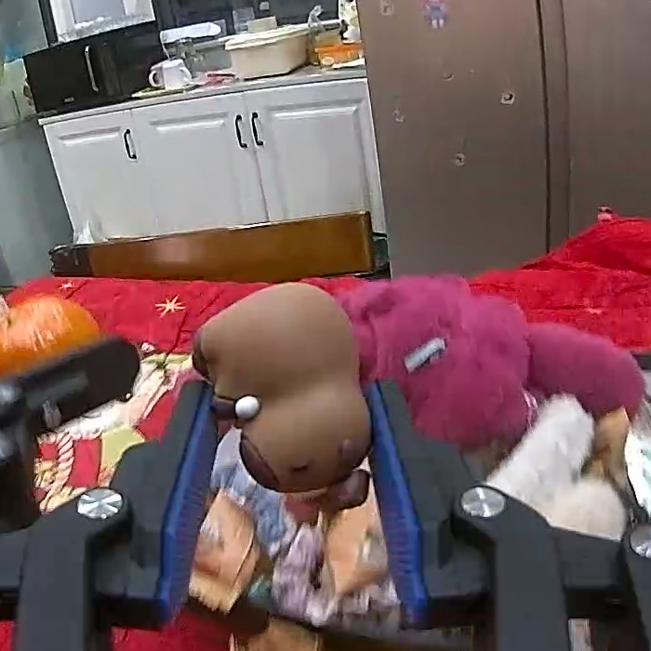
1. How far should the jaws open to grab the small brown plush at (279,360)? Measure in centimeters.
2.6
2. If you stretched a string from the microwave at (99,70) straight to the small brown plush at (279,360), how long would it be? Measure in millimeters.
2009
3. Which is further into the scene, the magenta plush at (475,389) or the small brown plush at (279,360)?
magenta plush
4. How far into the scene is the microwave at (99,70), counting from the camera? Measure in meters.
1.885
